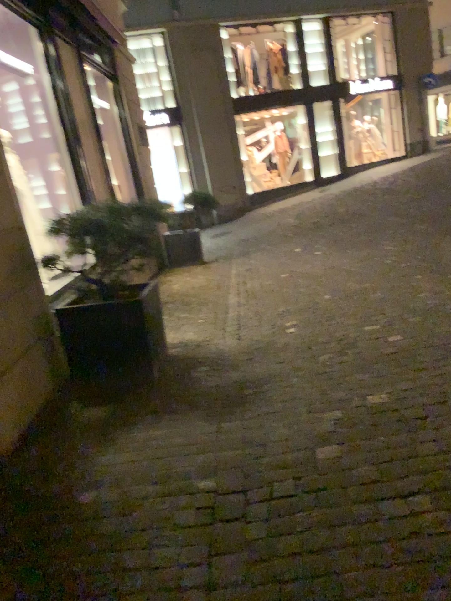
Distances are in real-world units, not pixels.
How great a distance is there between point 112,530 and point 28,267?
6.33ft

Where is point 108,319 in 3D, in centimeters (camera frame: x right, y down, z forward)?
(-79, 17, 338)

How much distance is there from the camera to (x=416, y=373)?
2.72 m

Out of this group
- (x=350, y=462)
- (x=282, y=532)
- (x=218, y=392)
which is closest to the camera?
(x=282, y=532)

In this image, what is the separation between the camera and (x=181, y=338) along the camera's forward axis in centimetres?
437

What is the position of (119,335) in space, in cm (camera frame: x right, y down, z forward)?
(-71, 28, 340)

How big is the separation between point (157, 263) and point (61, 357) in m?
0.95

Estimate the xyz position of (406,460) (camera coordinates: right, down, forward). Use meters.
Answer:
(0.73, 0.67, 2.01)

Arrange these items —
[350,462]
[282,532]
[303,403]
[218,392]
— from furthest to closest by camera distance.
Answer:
[218,392] > [303,403] > [350,462] > [282,532]

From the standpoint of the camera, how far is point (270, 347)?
374 cm

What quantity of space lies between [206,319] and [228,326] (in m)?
0.39

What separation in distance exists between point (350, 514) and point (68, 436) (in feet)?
5.52

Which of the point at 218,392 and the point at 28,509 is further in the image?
the point at 218,392

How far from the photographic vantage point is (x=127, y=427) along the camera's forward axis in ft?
9.28

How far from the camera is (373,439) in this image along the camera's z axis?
7.25 feet

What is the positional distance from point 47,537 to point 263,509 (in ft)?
2.85

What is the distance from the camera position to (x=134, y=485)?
2242mm

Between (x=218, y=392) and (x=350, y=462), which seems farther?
(x=218, y=392)

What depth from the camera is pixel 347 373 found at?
2.95 meters

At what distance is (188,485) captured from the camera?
2182mm

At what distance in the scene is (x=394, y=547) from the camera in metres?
1.60

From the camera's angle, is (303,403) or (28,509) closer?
(28,509)

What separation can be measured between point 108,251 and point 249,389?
131 centimetres
